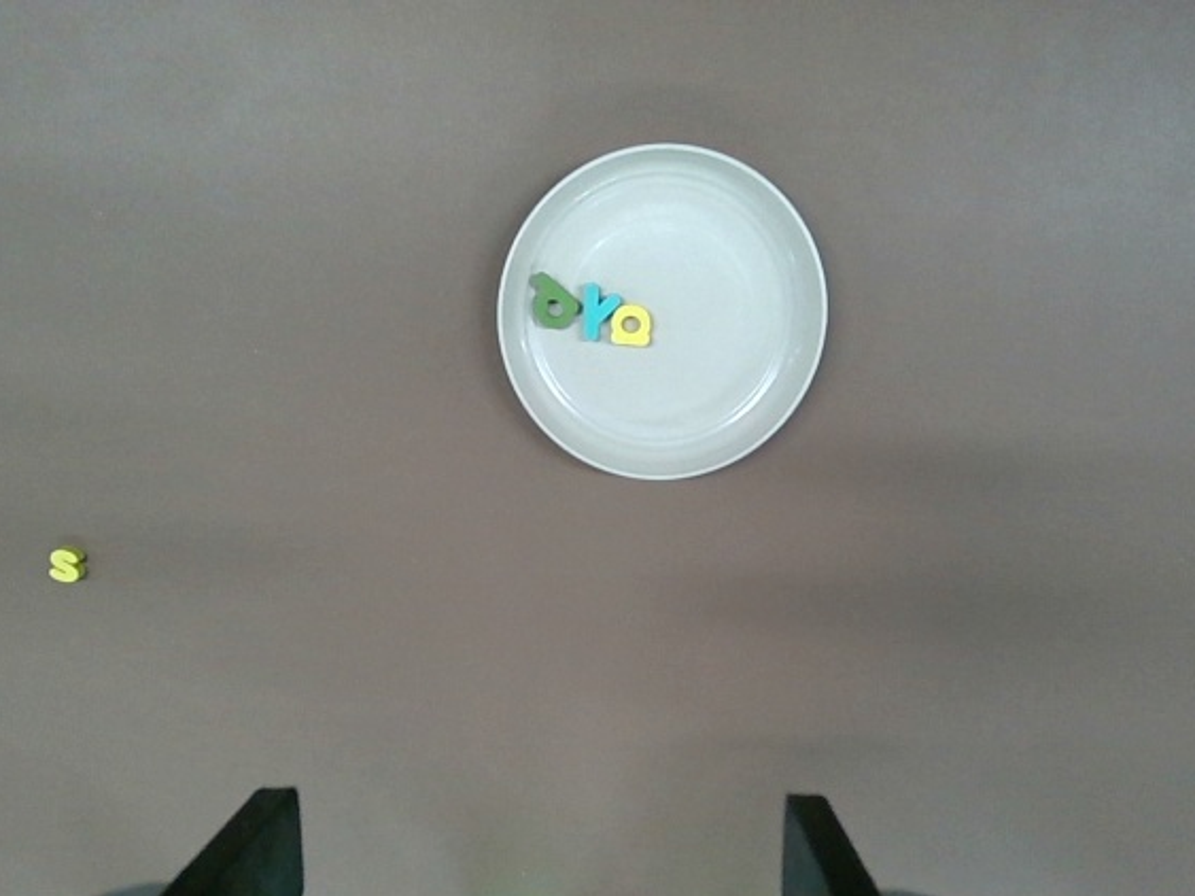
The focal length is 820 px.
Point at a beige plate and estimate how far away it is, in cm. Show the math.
Position in the image: (665, 308)
Edges: (661, 145), (661, 478)
Size in the image = 478 - 145 = 333 px
Real size ~ 19.8 cm
Depth = focal length * real size / size in the image = 820 * 19.8 / 333 = 48.8 cm
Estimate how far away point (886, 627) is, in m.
0.58
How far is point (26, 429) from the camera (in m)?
0.55
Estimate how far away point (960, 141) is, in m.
0.48
